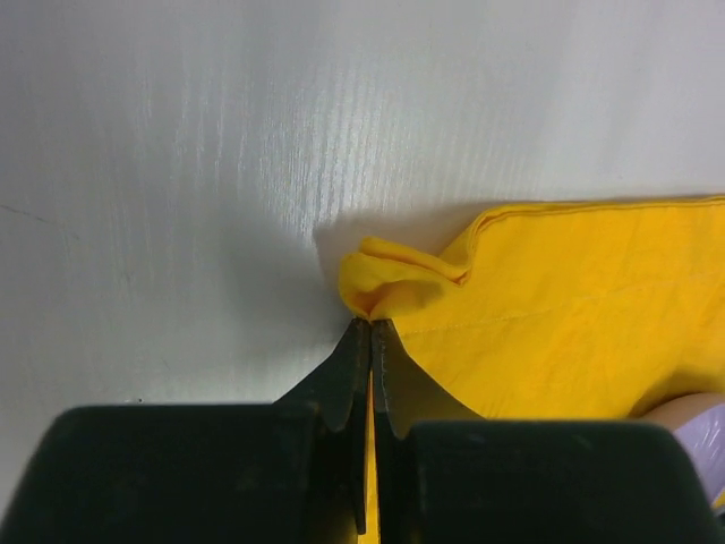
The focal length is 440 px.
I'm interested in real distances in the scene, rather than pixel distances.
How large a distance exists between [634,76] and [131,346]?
0.184 metres

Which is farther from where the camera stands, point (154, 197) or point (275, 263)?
point (275, 263)

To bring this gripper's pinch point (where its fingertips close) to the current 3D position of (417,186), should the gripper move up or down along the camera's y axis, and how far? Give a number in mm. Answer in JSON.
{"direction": "up", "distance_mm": 45}

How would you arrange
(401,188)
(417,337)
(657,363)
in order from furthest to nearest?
(657,363) > (417,337) > (401,188)

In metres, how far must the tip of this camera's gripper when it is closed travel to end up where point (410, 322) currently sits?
0.014

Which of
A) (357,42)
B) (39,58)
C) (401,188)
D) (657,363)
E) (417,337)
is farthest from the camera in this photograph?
(657,363)

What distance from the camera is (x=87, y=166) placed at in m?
0.096

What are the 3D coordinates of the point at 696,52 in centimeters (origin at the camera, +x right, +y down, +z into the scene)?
(12.1, -8.1, 16.2)

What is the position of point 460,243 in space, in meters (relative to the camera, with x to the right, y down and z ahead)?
(0.031, -0.010, 0.149)

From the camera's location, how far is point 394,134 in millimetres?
124

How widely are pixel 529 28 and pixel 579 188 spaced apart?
0.064 m

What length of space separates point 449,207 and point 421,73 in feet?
0.139

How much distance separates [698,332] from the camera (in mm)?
254

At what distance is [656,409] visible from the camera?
10.45 inches

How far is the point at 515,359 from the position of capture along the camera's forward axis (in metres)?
0.188

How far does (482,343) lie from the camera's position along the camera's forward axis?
174 millimetres

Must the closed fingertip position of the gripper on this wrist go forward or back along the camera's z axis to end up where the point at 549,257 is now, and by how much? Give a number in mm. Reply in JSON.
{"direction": "forward", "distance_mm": 24}

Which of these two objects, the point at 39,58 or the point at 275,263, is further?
the point at 275,263

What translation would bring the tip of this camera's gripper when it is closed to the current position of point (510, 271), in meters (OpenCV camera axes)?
(0.052, -0.020, 0.016)

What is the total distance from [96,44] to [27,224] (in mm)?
41

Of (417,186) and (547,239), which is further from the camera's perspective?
(547,239)

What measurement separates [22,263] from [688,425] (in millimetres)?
325

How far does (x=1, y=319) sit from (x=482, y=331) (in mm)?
147

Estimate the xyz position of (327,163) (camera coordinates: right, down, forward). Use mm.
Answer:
(-11, -29, 120)

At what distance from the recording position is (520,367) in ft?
0.629

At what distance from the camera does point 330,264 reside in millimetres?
133

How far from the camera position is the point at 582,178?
0.540 feet
